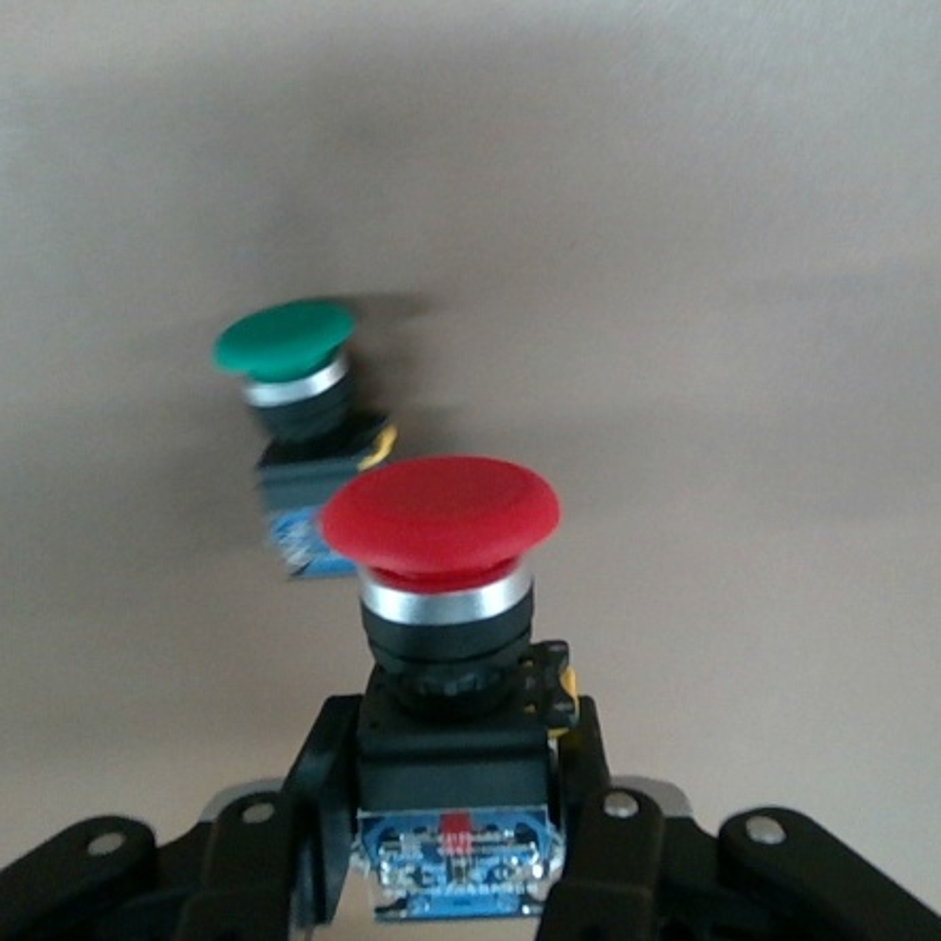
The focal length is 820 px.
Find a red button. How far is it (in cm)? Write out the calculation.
Position in the image: (434, 525)
Endpoints: (322, 524), (555, 524)
Span in the image = 555 - 322 = 233 px
Real span ≈ 3.9 cm
Depth = focal length × real span / span in the image = 820 × 3.9 / 233 = 13.7 cm
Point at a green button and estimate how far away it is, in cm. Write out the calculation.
Position in the image: (288, 341)
Endpoints: (219, 365), (351, 321)
Span in the image = √((351 - 219)² + (365 - 321)²) = 139 px
Real span ≈ 3.8 cm
Depth = focal length × real span / span in the image = 820 × 3.8 / 139 = 22.4 cm
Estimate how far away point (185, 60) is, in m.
0.214
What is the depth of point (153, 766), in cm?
33.4
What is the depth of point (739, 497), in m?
0.265
